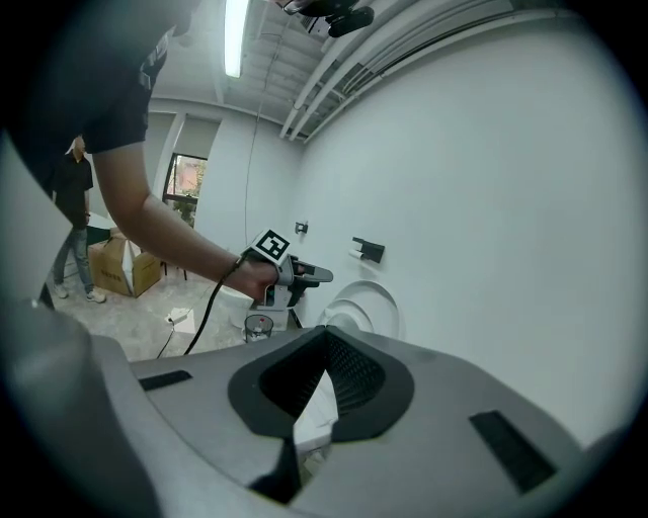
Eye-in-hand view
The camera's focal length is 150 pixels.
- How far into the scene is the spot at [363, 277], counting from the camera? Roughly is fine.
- ~91 cm
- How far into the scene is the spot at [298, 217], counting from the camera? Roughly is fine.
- ~220 cm
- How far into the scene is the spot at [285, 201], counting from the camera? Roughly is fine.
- ~275 cm
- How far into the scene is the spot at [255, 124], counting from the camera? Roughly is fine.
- ~218 cm
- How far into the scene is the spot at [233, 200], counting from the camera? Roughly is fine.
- ~236 cm
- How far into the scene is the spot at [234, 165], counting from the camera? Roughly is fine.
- ~222 cm
